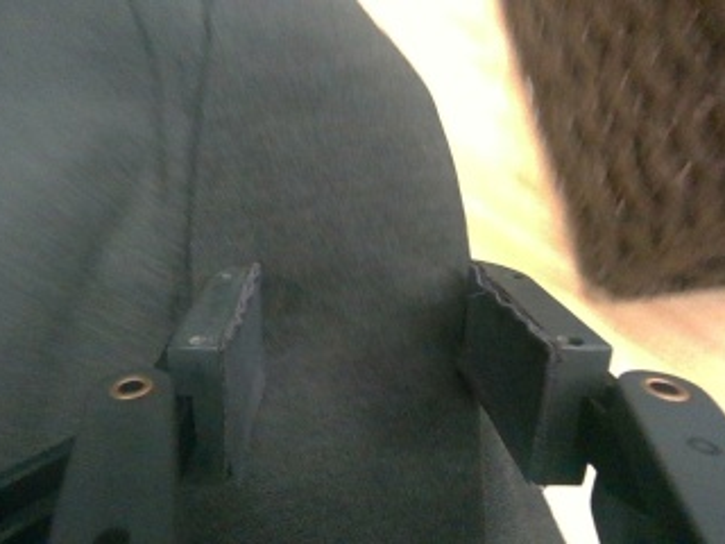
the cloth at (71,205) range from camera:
0.148 m.
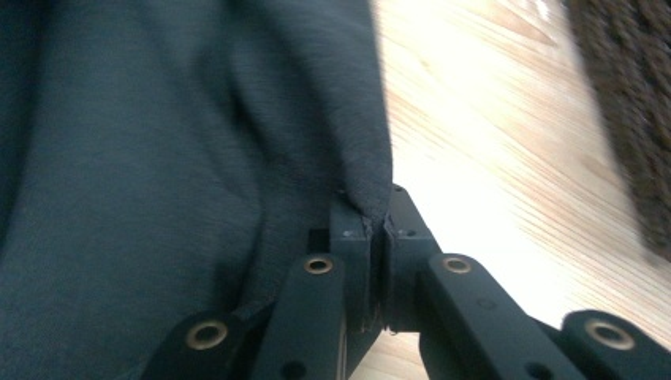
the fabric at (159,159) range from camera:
0.116 m.
